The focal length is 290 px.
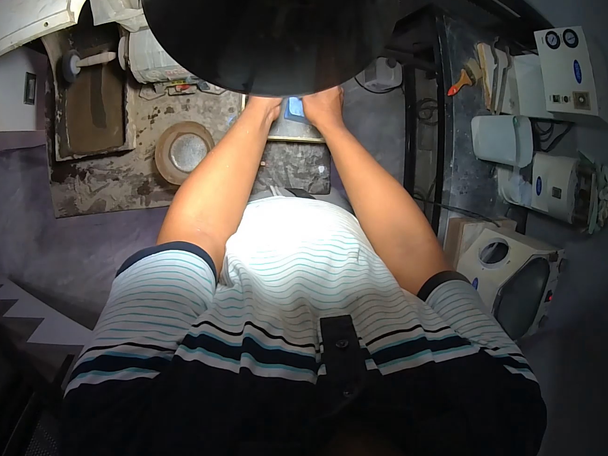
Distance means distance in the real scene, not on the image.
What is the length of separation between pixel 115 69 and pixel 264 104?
36.6cm

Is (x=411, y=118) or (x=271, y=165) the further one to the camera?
(x=411, y=118)

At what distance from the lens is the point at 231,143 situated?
1.320 feet

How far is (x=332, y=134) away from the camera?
18.49 inches

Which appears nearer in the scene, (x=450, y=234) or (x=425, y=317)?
(x=425, y=317)

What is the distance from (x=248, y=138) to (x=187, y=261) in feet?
0.770

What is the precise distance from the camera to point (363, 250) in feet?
1.176

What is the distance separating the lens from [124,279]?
25.3 centimetres

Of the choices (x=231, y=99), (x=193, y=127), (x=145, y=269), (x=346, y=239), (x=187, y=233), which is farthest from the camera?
(x=231, y=99)

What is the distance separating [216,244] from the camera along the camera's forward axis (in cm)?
33.5

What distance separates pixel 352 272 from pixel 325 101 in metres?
0.309

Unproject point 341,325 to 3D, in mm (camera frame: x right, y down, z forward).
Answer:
(36, 89, 252)

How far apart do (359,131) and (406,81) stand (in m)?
0.372

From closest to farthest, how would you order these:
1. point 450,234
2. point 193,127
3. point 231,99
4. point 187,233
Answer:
1. point 187,233
2. point 193,127
3. point 231,99
4. point 450,234

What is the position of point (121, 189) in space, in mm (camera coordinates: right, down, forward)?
(-408, -92, 553)

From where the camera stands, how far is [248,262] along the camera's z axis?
32.4 cm

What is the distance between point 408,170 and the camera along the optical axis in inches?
54.26

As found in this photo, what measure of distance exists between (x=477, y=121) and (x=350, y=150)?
57.4 centimetres

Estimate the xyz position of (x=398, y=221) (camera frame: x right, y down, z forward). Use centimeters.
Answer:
(13.4, -1.0, 39.4)

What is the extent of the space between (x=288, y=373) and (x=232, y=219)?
24.8cm

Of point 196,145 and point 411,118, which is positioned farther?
point 411,118

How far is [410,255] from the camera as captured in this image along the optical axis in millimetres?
379

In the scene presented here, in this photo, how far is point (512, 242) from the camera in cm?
65.5
